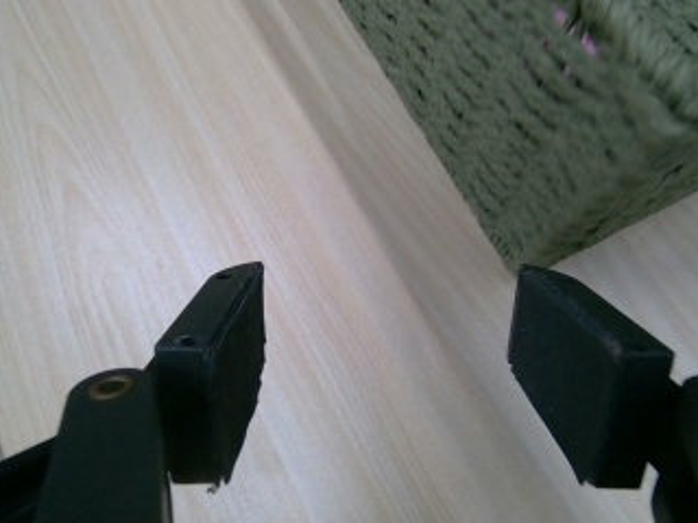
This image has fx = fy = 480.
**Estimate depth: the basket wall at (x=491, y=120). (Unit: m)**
0.155 m

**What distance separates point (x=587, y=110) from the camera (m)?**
0.110 m

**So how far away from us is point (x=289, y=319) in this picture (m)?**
0.203 m

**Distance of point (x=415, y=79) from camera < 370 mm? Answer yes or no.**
yes

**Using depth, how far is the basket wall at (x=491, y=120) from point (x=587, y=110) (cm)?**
4.6 cm

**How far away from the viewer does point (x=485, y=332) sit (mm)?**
193 mm

